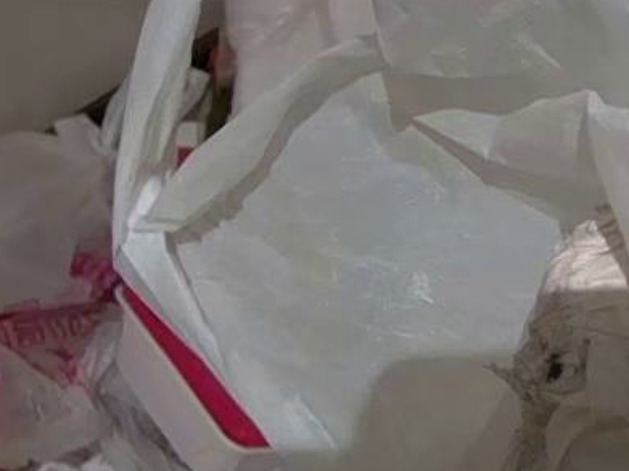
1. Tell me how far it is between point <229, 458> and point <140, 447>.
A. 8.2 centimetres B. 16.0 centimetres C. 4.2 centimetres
A
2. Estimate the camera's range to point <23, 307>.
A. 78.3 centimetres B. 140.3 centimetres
A
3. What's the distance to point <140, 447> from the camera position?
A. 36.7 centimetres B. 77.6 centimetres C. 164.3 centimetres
B
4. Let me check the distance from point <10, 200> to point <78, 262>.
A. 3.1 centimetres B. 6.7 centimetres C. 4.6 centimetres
B
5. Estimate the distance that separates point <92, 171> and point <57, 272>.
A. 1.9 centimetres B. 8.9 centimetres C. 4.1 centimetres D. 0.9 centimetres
B
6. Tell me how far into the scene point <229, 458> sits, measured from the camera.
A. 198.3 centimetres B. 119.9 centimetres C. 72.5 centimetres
C
